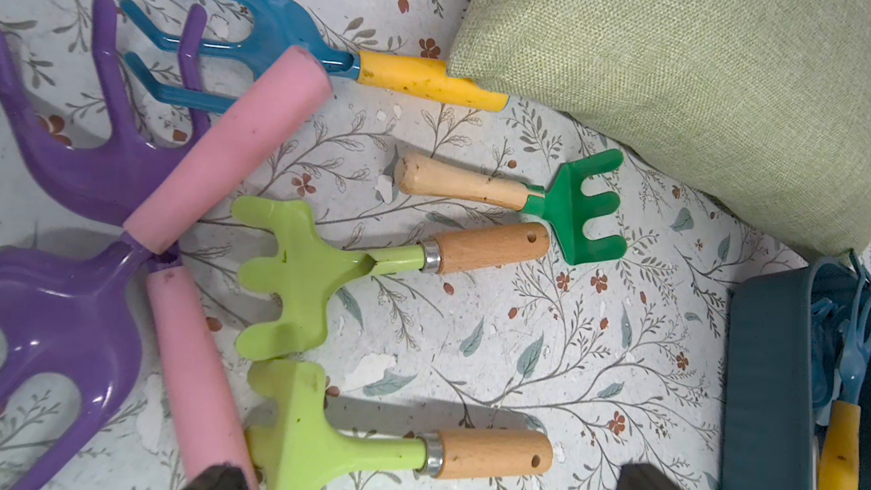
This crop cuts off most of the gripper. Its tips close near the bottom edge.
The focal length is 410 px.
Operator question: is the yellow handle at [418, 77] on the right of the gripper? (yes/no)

No.

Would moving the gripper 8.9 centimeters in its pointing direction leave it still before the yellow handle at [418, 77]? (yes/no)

Yes.

